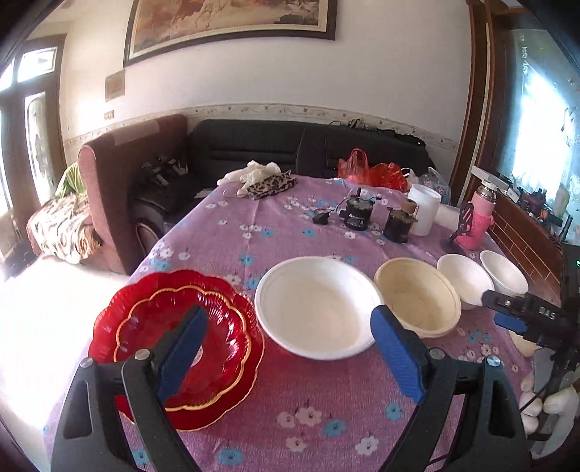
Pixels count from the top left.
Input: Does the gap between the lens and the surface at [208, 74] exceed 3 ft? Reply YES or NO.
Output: YES
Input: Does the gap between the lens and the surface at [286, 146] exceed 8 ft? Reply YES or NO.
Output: NO
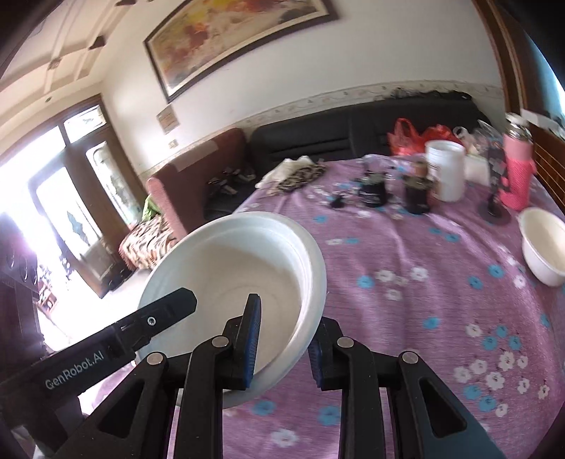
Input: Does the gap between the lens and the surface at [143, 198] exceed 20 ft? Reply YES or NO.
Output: NO
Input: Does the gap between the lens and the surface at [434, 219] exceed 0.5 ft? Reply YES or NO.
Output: YES
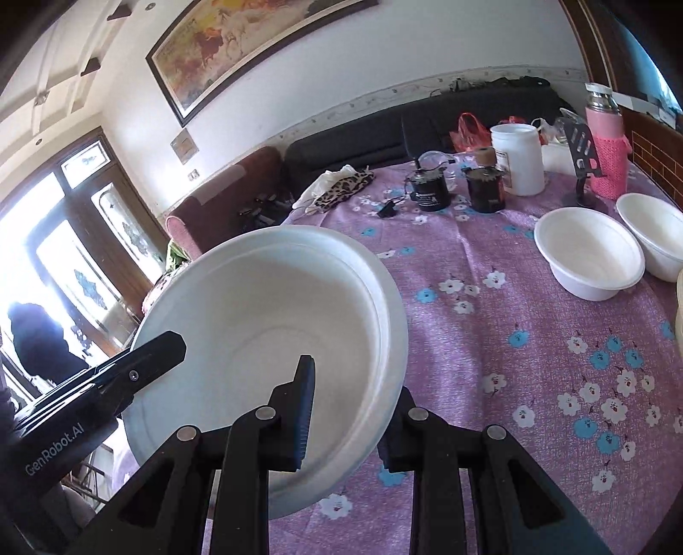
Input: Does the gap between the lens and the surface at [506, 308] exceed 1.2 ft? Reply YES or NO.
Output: NO
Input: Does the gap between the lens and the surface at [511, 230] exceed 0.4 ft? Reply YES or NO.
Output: YES
